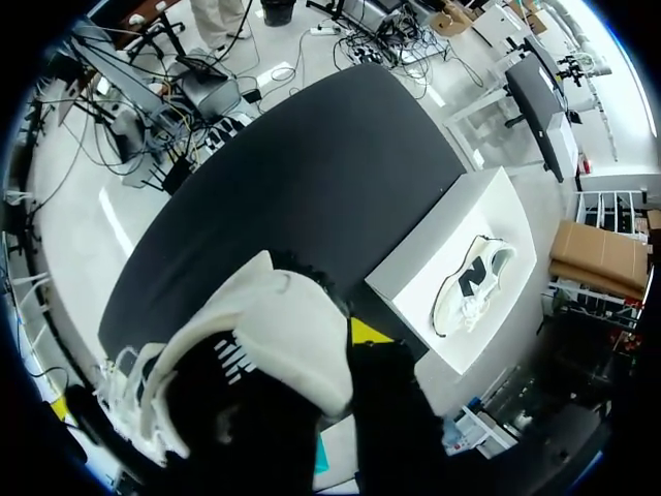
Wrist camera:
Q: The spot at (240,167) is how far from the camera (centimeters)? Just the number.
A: 38.3
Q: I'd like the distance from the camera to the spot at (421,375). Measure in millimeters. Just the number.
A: 1478
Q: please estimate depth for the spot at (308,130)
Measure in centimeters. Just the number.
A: 40.3
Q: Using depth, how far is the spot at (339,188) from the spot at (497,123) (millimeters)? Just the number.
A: 2134
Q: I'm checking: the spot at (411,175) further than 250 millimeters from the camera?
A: Yes.
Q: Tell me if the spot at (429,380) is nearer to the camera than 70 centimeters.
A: No.
